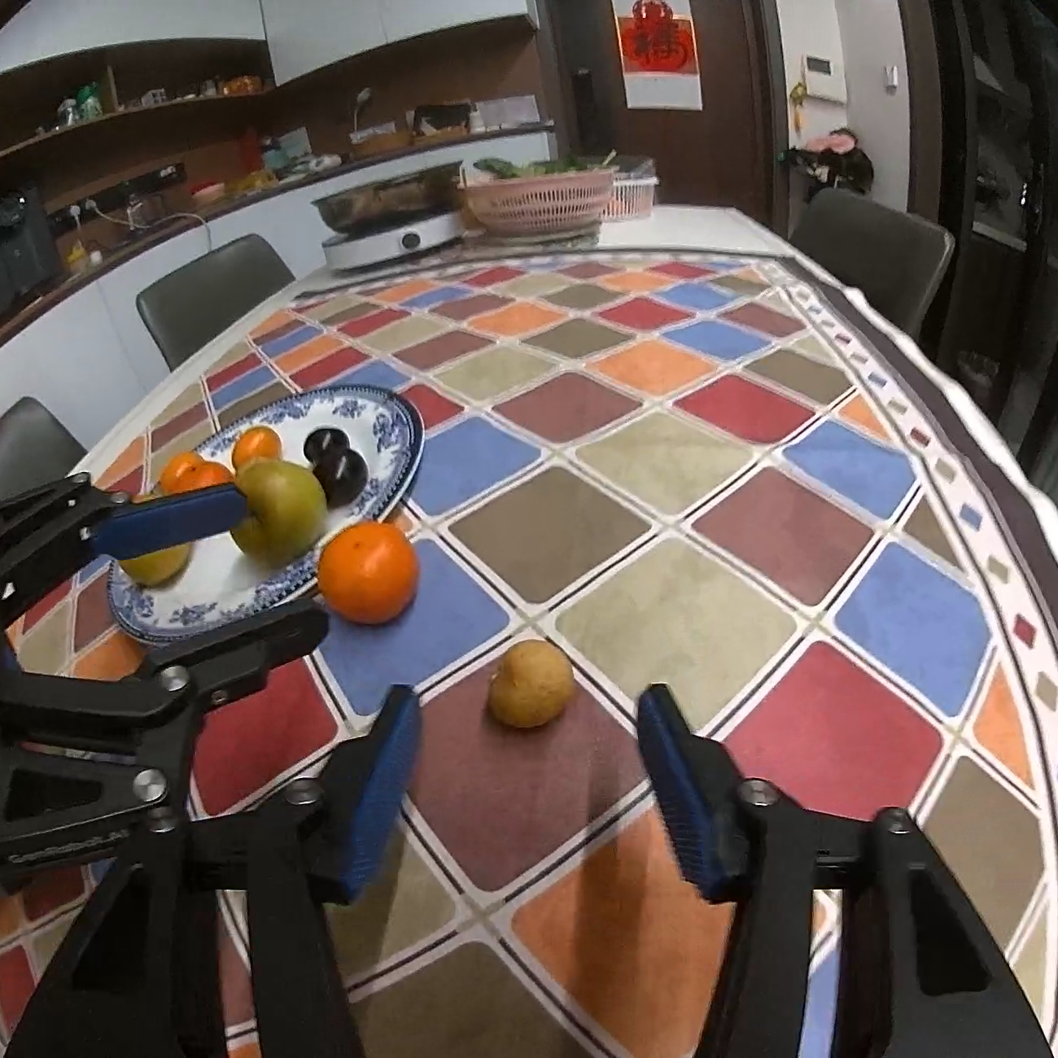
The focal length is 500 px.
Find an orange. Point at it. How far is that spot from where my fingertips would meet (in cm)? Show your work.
Where the fingertips would meet: at (532, 699), depth ~ 12.9 cm
Orange: at (369, 560), depth ~ 17.6 cm
Ahead = object depth - fingertip depth = 17.6 - 12.9 = 4.7 cm
Right of the fingertips ~ -5.9 cm
Down from the fingertips ~ -3.7 cm
Straight-line distance = sqrt(ahead**2 + right**2 + down**2) = sqrt(4.7**2 + (-5.9)**2 + (-3.7)**2) = 8.4 cm
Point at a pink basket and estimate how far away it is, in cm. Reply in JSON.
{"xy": [554, 203], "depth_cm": 56.1}
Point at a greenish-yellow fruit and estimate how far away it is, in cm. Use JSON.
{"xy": [287, 501], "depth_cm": 19.9}
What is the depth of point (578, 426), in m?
0.271
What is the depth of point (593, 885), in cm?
12.0
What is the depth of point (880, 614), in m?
0.164
